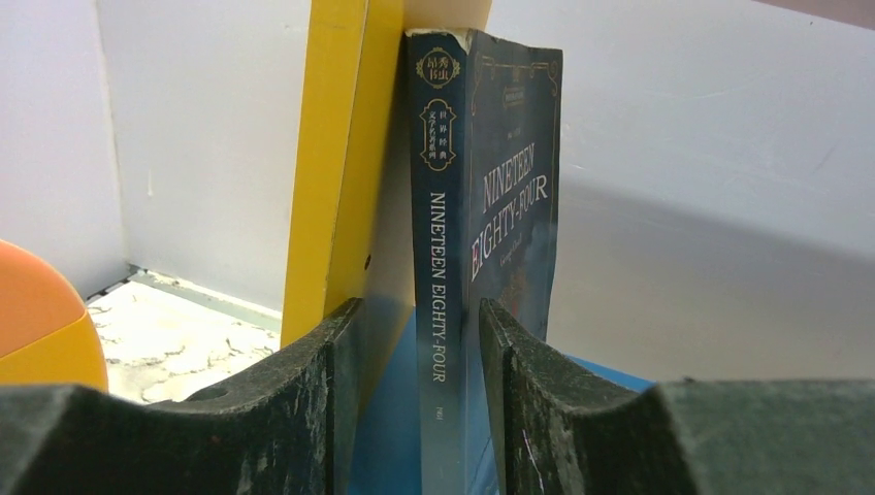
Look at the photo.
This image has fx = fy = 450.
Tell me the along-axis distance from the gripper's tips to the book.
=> 0.037 m
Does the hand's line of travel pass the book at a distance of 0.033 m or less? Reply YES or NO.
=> NO
